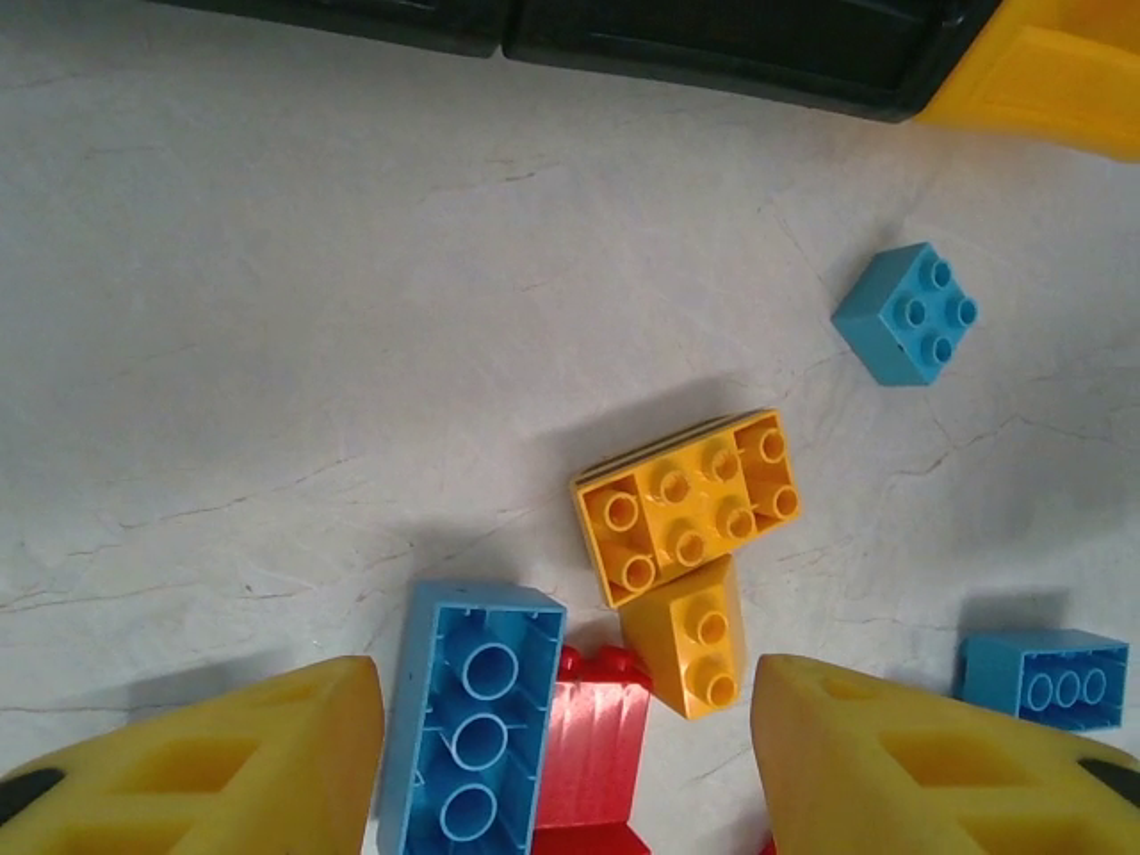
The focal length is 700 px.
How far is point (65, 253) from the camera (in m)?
0.138
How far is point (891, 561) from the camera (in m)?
0.237
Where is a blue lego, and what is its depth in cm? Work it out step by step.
Pixel: (903, 319)
Edge pixels: (865, 270), (948, 361)
Size in pixels = sqrt((948 - 865)**2 + (361 - 270)**2) = 123 px
True size ~ 3.8 cm
Depth = focal length * true size / size in pixels = 700 * 3.8 / 123 = 21.6 cm
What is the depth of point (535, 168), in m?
0.179
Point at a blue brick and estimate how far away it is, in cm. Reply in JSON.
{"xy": [1058, 677], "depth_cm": 24.4}
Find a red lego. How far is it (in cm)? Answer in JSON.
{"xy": [599, 711], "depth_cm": 17.5}
